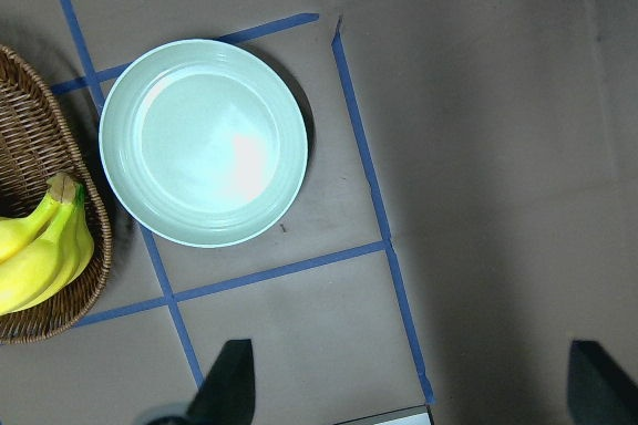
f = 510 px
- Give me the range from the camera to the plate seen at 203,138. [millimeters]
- 503 millimeters
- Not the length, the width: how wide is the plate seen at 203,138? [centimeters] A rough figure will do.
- 20 centimeters
